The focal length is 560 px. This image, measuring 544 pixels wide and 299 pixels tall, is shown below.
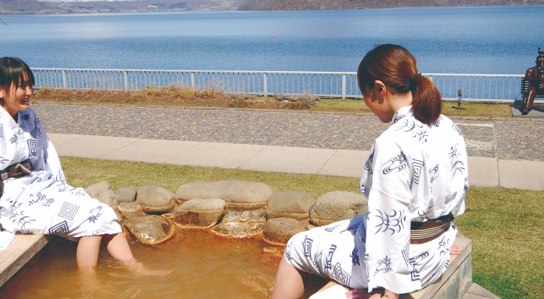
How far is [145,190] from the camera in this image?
19.5 ft

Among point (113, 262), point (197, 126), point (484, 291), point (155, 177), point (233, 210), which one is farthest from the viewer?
point (197, 126)

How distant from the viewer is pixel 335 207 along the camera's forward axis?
17.3ft

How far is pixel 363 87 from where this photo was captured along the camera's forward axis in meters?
3.03

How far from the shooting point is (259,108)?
14.9m

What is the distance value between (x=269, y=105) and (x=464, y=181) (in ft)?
40.7

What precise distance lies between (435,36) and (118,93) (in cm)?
6321

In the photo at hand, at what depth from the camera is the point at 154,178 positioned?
7.97 meters

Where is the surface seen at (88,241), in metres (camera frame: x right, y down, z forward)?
(-1.44, 0.72, 4.40)

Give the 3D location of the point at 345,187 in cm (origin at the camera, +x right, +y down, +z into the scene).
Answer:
(97, 50, 741)

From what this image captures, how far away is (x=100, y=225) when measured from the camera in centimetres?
435

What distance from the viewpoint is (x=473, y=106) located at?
15.1 metres

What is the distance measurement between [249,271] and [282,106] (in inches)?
423

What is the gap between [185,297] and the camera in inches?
169

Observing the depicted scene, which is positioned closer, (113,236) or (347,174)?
(113,236)

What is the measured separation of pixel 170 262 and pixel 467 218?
3.28 meters

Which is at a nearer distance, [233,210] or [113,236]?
[113,236]

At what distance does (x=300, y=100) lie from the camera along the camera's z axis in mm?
15380

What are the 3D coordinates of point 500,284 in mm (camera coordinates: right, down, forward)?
(1841, 1085, 4515)

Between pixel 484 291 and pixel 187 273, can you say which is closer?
pixel 484 291

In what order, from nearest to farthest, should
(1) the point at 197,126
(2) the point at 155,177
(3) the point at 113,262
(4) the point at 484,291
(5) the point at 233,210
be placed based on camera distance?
(4) the point at 484,291 → (3) the point at 113,262 → (5) the point at 233,210 → (2) the point at 155,177 → (1) the point at 197,126

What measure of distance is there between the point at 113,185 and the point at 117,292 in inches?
136

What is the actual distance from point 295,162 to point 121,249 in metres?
4.71
